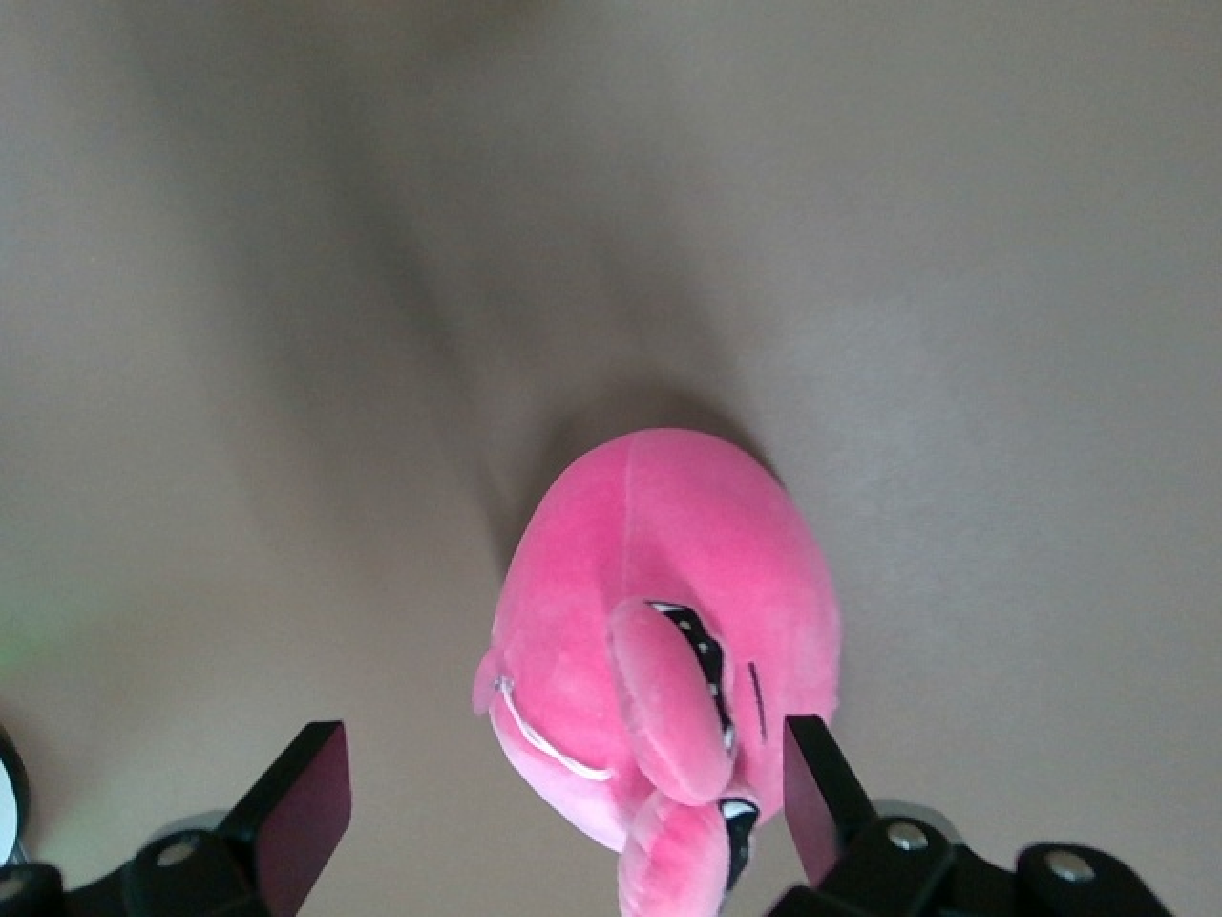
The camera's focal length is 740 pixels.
By my estimate, the toy @ [669, 621] is 230 millimetres from the camera.
From one end to the other, the floppy ear @ [669, 711] is roughly 62 millimetres.
The true width of the floppy ear @ [669, 711] is 27 millimetres.
